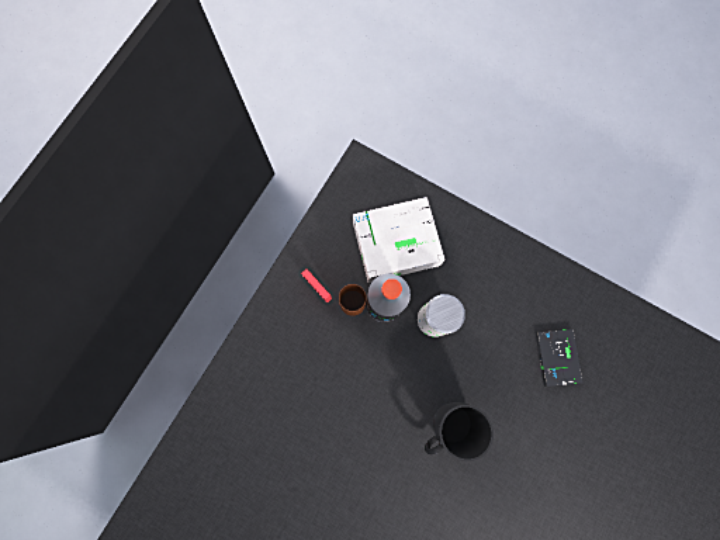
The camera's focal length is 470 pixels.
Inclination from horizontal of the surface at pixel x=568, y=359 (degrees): 0
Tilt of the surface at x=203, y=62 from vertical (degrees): 0
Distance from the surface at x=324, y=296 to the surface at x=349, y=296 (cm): 6.6
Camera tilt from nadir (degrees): 11
